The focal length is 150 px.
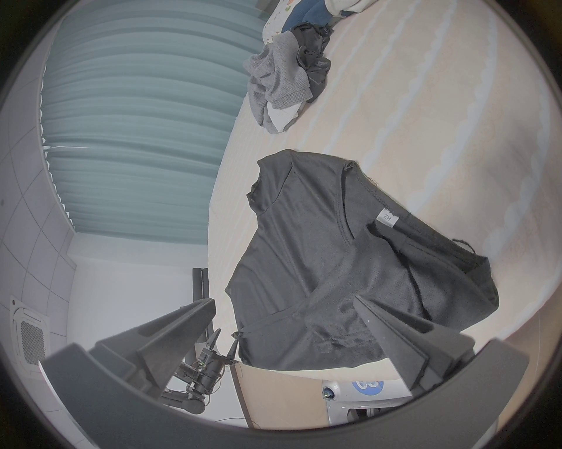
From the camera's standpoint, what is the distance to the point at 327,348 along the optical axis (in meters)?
0.17

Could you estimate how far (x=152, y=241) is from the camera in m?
2.10

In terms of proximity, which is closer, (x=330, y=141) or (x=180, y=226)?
(x=330, y=141)

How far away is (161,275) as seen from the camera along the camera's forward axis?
1998mm

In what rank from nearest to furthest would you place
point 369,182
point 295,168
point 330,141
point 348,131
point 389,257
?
1. point 389,257
2. point 369,182
3. point 348,131
4. point 330,141
5. point 295,168

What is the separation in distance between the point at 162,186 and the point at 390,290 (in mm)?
2128

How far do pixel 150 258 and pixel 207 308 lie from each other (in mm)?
2871

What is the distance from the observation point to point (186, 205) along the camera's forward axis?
1845 mm

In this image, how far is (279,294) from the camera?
0.924ft

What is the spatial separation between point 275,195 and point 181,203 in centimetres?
196.6

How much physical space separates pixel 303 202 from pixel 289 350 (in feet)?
0.90

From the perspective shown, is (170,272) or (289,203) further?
(170,272)

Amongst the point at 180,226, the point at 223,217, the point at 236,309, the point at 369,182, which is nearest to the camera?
the point at 369,182

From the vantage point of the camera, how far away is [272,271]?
0.31 meters

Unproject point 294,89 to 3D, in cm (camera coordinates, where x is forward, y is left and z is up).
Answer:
(22.0, -2.5, 24.8)

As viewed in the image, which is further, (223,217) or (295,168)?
(223,217)

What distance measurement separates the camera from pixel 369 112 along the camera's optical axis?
153 millimetres

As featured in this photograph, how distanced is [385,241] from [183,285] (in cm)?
283.2

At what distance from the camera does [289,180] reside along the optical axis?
286 mm

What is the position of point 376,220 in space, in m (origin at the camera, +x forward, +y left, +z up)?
(0.135, -0.096, 0.004)

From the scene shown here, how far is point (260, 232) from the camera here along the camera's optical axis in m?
0.36

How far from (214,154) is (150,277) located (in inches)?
84.60

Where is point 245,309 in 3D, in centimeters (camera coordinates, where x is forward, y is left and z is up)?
(42.4, 11.0, -26.2)
